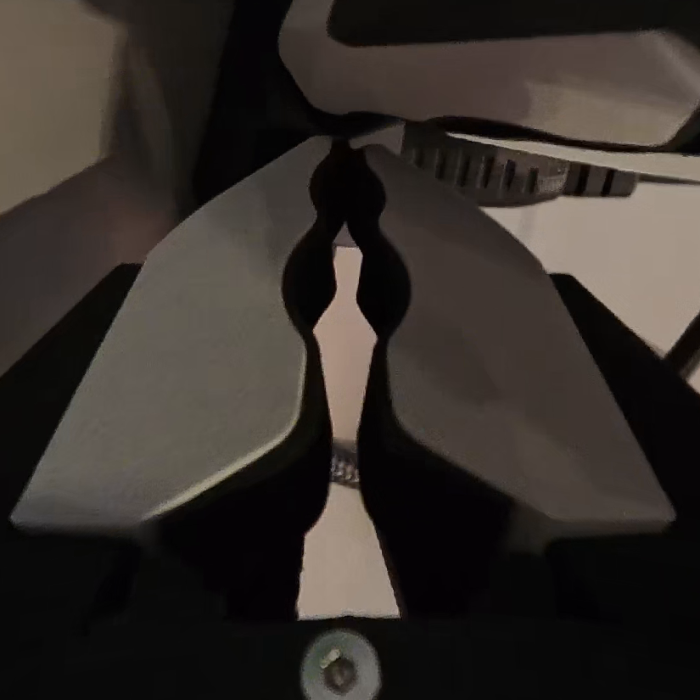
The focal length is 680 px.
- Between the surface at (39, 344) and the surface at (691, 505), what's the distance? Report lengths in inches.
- About 2.9in, straight-line.
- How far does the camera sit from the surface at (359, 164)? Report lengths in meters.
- Roughly 0.118m.
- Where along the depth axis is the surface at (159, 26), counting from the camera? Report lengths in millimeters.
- Close to 132mm.
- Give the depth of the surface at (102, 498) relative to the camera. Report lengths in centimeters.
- Approximately 7.2cm.
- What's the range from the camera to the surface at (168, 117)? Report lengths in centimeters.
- 13.9cm from the camera.
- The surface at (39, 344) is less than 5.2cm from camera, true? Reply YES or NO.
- NO
